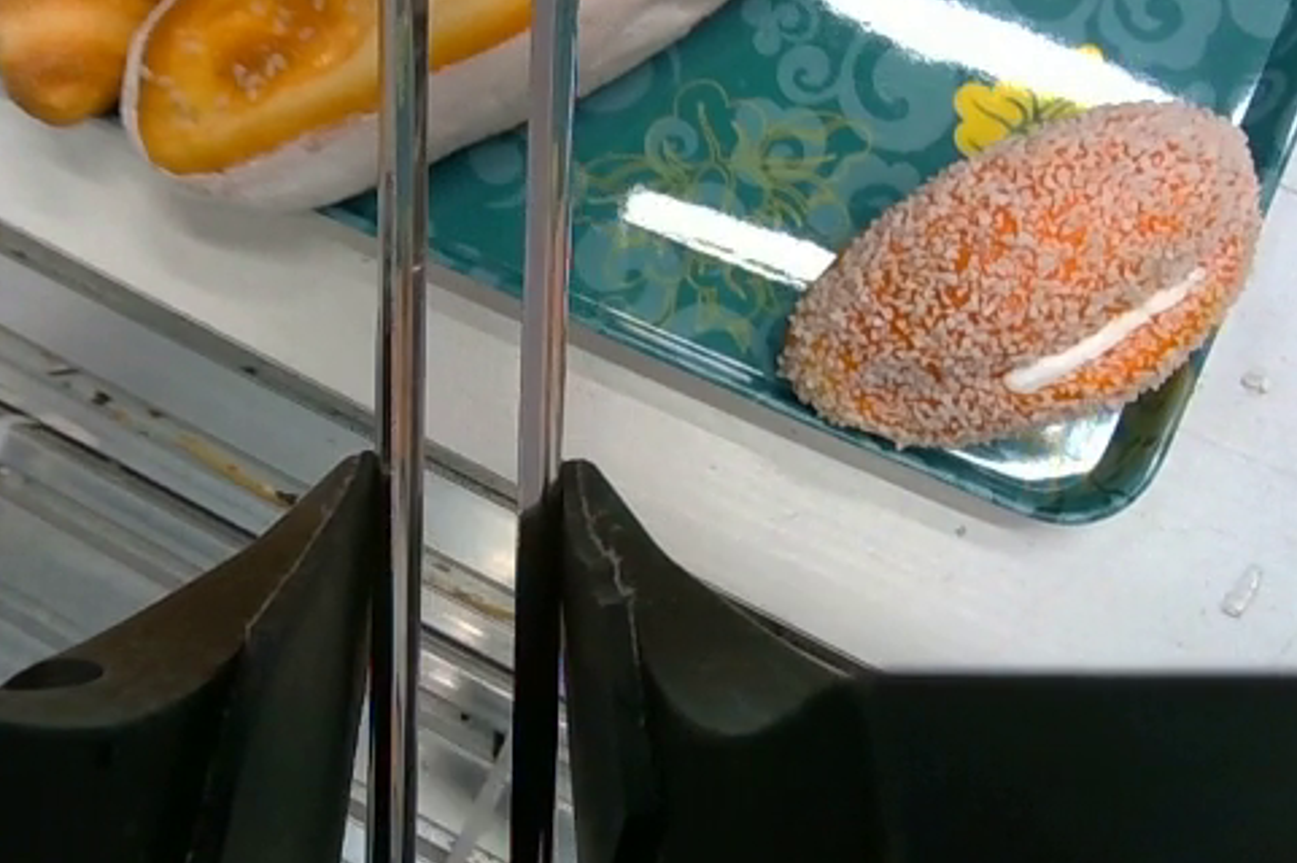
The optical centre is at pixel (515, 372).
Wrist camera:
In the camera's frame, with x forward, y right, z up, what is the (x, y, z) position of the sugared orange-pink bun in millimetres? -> (216, 123, 34)
